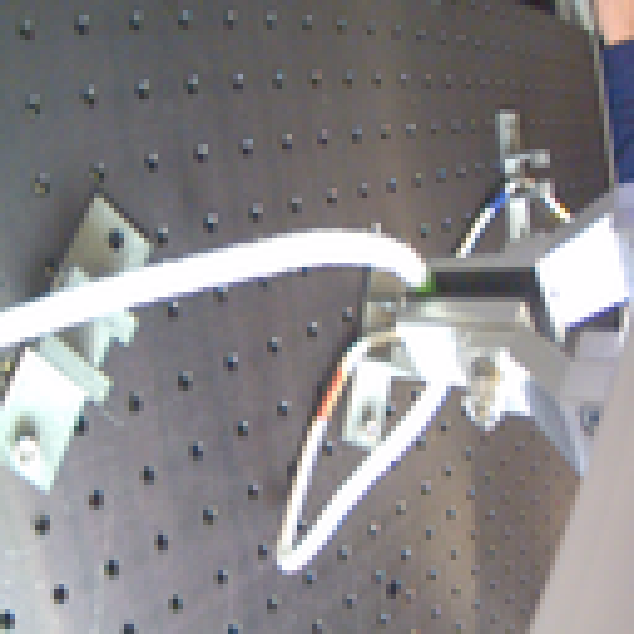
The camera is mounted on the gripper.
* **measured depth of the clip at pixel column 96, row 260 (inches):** 7.9
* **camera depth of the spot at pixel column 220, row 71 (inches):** 9.3
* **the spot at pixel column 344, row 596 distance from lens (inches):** 11.2
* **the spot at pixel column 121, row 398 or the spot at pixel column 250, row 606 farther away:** spot at pixel column 250, row 606
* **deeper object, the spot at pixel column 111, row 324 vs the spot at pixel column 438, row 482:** spot at pixel column 438, row 482
